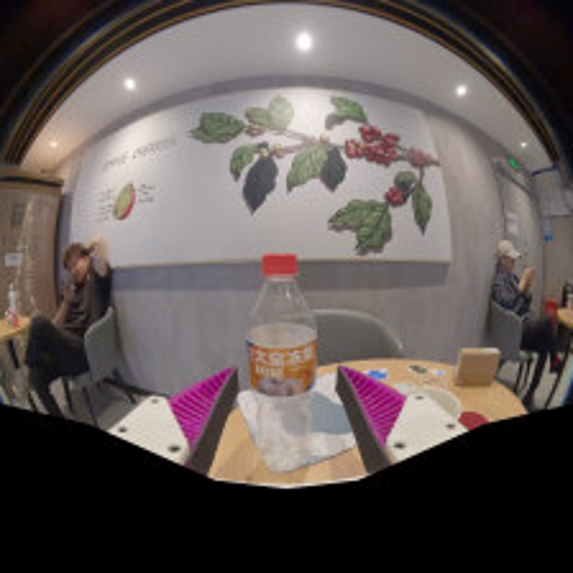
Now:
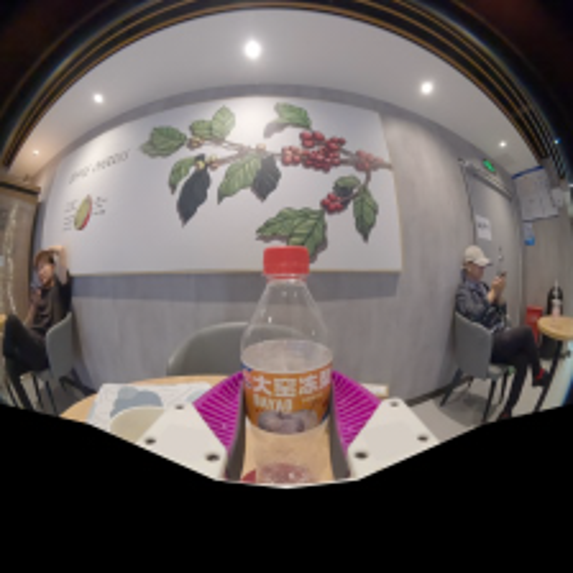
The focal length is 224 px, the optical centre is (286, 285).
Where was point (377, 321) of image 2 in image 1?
[430, 307]
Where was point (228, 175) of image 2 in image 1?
[295, 164]
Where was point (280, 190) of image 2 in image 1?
[346, 182]
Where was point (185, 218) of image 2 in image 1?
[253, 206]
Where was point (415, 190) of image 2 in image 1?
[458, 186]
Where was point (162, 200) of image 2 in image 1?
[224, 187]
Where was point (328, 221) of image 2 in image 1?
[392, 213]
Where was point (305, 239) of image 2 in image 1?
[373, 229]
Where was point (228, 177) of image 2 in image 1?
[296, 167]
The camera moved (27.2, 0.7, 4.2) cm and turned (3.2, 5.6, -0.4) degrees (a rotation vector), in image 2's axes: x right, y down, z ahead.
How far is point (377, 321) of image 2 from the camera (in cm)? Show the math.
Same point in image 1: (430, 307)
Lens distortion: too large to triangulate
Depth by eye ≈ 130.6 cm
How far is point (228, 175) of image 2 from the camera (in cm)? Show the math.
Same point in image 1: (295, 164)
Lens distortion: too large to triangulate
Depth by eye ≈ 113.5 cm
